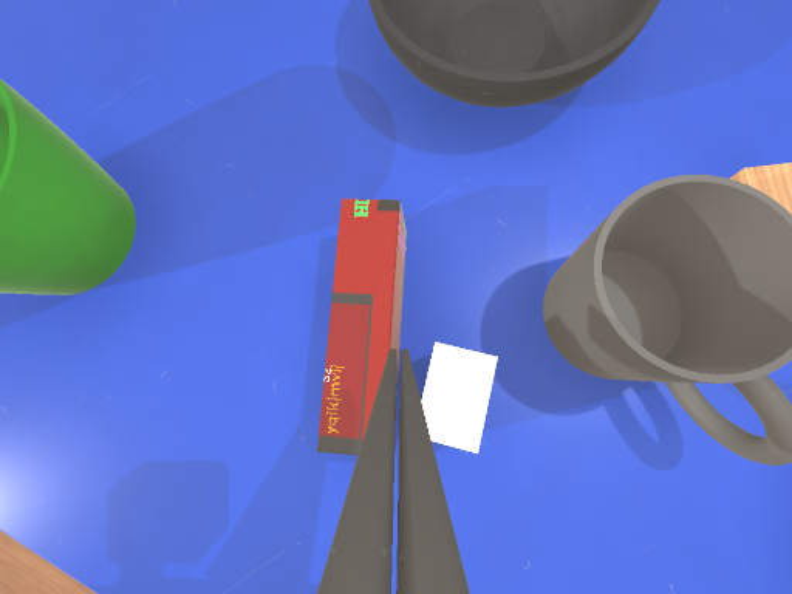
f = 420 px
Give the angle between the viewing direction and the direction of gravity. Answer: About 13 degrees.
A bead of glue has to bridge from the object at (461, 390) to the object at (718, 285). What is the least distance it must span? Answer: About 0.04 m.
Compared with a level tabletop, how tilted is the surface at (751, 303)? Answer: About 89 degrees.
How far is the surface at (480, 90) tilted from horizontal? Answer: About 83 degrees.
